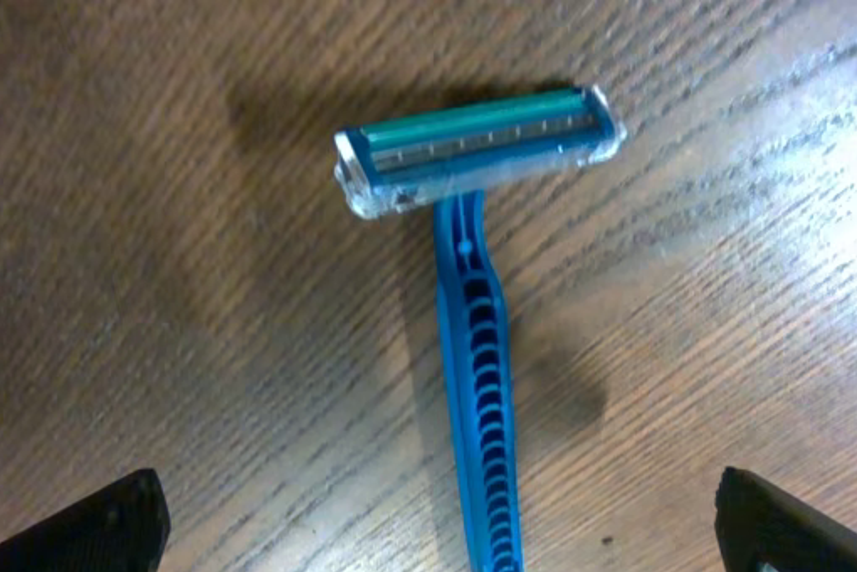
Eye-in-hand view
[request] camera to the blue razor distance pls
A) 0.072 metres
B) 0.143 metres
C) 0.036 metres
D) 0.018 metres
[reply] A)
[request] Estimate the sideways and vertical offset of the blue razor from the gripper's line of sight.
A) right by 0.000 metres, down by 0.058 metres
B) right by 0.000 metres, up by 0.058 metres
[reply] B)
